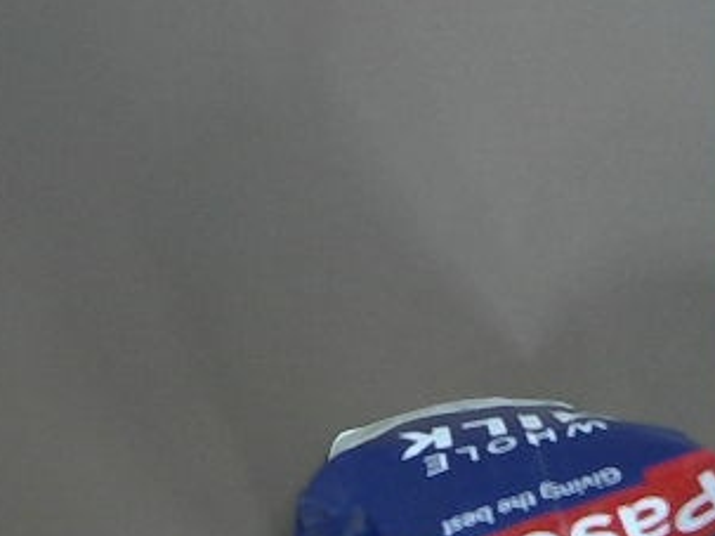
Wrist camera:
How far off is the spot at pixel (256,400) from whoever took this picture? Roughly 318 mm from the viewpoint.
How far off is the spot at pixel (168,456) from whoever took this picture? Roughly 319 mm from the viewpoint.
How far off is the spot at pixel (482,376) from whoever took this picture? Roughly 315 mm from the viewpoint.
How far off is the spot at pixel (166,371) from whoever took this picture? Roughly 320 mm from the viewpoint.
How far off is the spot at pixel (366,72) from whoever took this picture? Roughly 319 mm from the viewpoint.
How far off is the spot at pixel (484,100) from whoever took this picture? Roughly 317 mm from the viewpoint.
